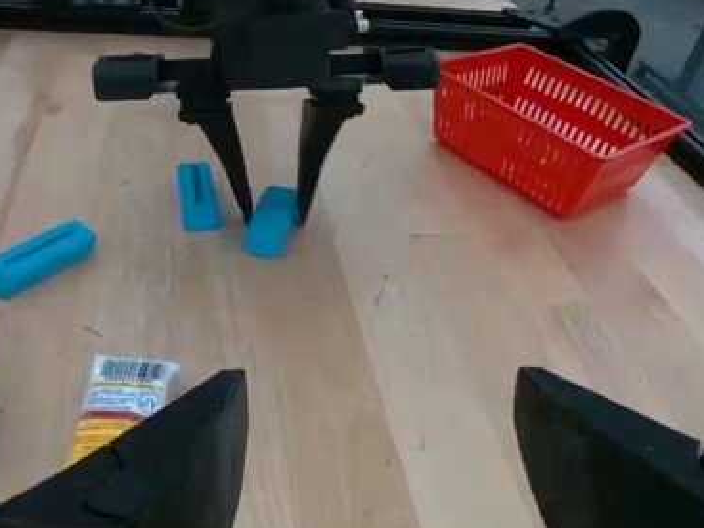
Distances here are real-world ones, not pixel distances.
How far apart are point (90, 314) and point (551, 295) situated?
0.250m

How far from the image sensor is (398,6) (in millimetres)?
683

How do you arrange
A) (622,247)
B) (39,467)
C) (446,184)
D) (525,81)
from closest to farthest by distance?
1. (39,467)
2. (622,247)
3. (446,184)
4. (525,81)

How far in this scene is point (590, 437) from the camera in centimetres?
8.3

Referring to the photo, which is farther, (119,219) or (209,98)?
(119,219)

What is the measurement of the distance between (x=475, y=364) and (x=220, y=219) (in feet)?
0.562

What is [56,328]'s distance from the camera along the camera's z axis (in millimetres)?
286

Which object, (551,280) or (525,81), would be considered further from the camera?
(525,81)

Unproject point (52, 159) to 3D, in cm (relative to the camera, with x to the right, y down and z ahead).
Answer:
(-19.5, -6.8, 39.6)

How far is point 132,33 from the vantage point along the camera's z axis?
0.570m

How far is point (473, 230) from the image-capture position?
401mm

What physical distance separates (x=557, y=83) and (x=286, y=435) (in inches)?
14.82

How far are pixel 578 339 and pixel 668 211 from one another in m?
0.180

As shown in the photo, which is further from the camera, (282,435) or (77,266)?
(77,266)

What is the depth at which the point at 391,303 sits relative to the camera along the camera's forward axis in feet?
1.099

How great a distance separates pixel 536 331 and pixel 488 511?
4.59 inches

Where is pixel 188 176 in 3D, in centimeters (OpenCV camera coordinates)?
(-10.2, -5.4, 38.2)

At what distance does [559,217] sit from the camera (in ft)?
1.384

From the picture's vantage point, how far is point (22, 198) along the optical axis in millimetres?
361

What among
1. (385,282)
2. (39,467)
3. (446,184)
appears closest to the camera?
(39,467)

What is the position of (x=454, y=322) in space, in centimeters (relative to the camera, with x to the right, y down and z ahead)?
(5.4, 3.1, 33.0)

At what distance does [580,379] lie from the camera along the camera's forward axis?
1.020 feet

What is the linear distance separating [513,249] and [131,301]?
0.750 feet
